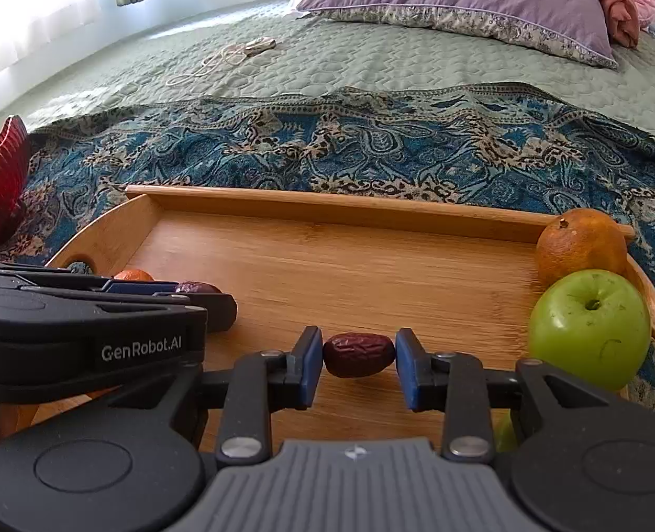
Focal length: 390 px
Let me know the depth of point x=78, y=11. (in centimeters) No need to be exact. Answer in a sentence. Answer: It's roughly 101 cm from the lens.
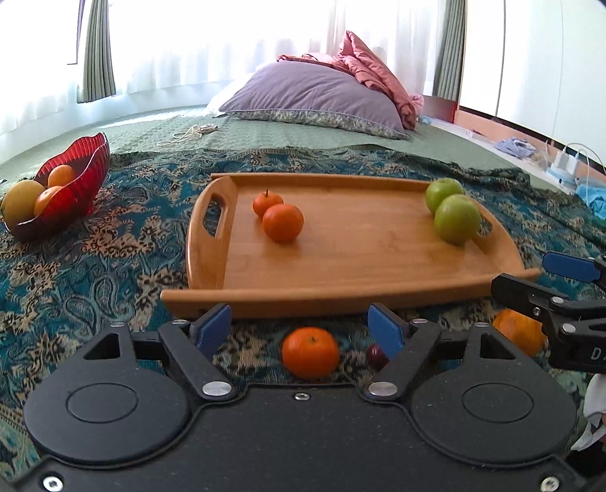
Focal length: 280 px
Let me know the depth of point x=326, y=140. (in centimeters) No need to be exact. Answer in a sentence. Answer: It's roughly 77 cm from the lens.
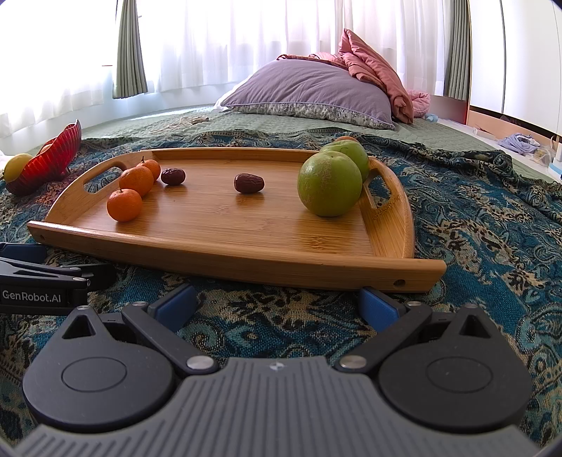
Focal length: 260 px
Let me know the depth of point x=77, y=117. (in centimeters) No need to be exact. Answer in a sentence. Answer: It's roughly 113 cm from the lens.
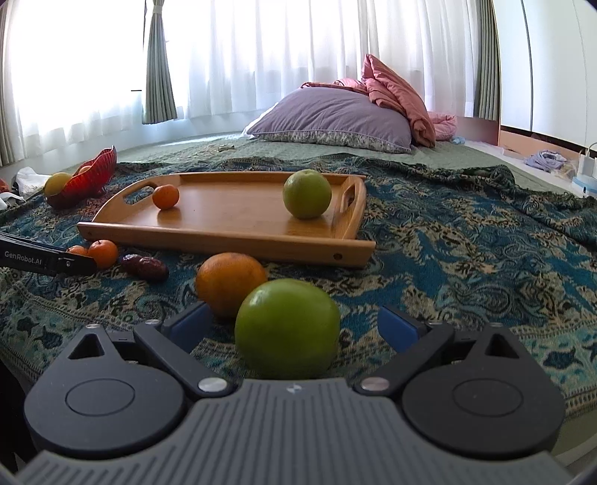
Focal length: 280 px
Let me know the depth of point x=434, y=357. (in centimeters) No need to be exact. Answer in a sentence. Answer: It's roughly 7 cm from the lens.
